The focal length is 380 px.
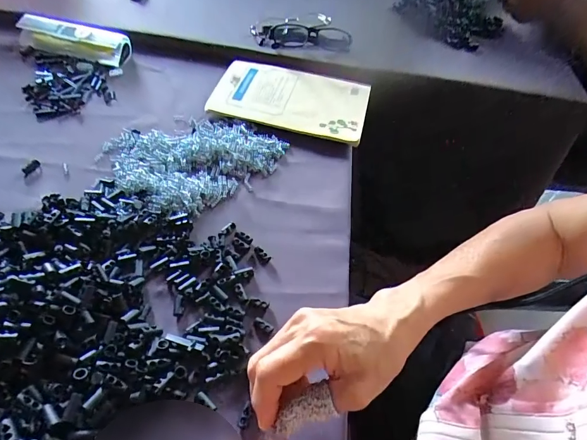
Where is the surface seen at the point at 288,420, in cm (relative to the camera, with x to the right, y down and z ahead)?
(-0.3, 12.6, 23.7)

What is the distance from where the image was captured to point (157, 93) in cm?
53.1

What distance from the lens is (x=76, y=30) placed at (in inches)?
21.63

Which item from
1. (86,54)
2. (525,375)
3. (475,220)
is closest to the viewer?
(525,375)

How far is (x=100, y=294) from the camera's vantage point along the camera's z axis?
0.322 meters

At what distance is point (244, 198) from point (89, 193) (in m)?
0.165

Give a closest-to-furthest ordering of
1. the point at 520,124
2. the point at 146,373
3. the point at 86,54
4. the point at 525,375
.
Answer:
the point at 525,375
the point at 146,373
the point at 86,54
the point at 520,124

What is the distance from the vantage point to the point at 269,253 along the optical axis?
0.380 meters

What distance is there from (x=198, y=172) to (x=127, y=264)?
0.443 ft

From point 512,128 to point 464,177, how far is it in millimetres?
110

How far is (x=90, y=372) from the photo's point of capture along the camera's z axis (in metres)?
0.283

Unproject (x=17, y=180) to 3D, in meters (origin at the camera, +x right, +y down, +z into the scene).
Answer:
(-0.305, -0.044, 0.415)

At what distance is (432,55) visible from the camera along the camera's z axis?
0.646 meters

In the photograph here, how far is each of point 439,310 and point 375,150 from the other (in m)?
0.402

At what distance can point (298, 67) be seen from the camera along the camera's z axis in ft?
1.922

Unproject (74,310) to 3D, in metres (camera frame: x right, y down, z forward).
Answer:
(-0.178, 0.074, 0.306)

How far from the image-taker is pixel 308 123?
49.8cm

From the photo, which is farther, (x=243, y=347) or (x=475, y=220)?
(x=475, y=220)

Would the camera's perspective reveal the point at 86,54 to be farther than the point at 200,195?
Yes

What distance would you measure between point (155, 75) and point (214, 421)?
47.9cm

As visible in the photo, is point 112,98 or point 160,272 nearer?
point 160,272

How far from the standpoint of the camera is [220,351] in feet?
1.011

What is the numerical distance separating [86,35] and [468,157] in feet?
2.104
